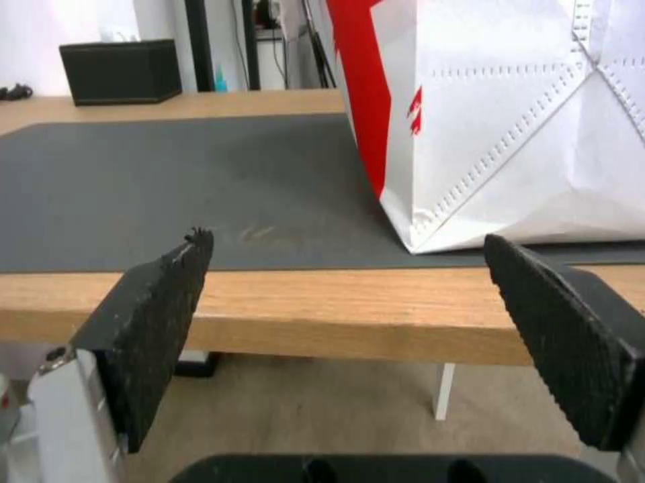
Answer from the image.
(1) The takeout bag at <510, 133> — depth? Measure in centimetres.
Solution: Approx. 22.9cm
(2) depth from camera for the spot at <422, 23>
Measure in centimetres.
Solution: Approx. 21.1cm
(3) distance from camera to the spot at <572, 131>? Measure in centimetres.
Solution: Approx. 22.7cm
